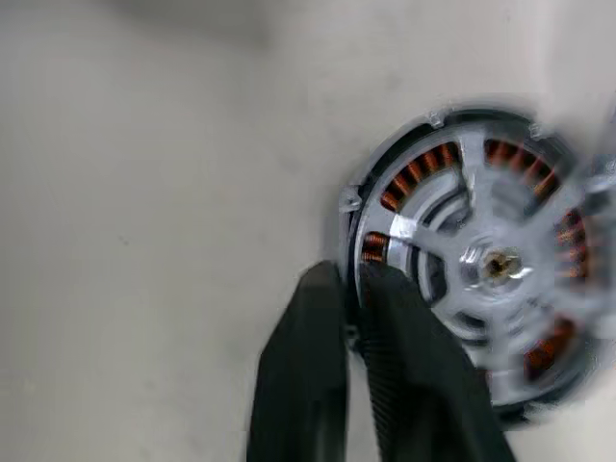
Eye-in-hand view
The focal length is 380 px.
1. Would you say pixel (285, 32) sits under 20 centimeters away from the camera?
yes
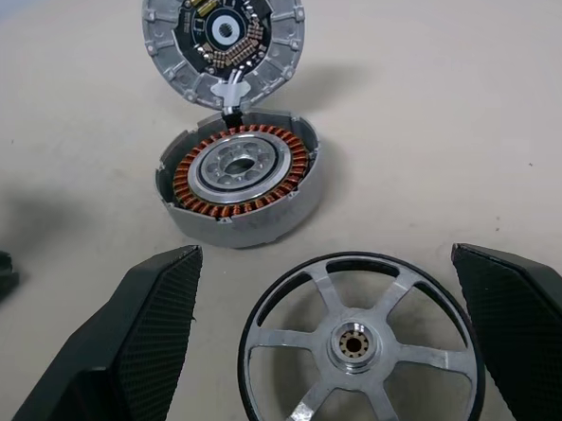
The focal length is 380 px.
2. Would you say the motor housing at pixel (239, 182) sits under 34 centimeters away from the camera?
yes
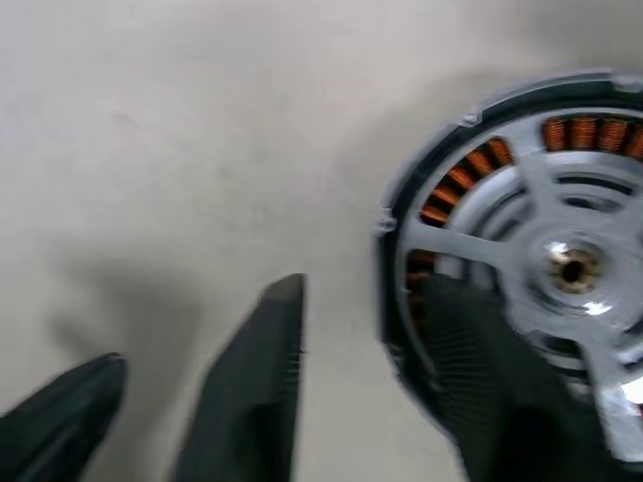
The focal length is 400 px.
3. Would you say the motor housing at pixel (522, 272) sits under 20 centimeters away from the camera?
yes
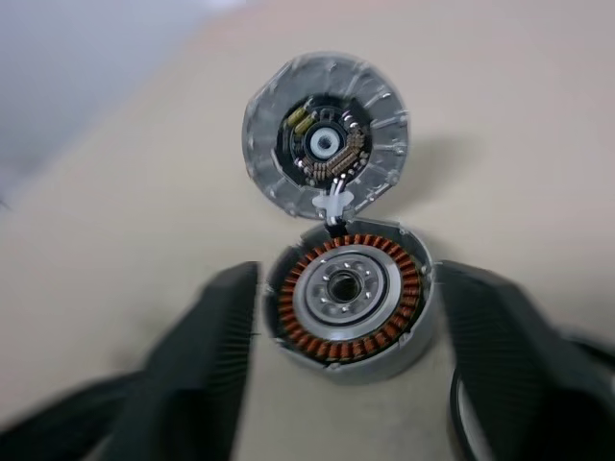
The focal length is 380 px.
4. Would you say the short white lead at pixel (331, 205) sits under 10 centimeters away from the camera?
no
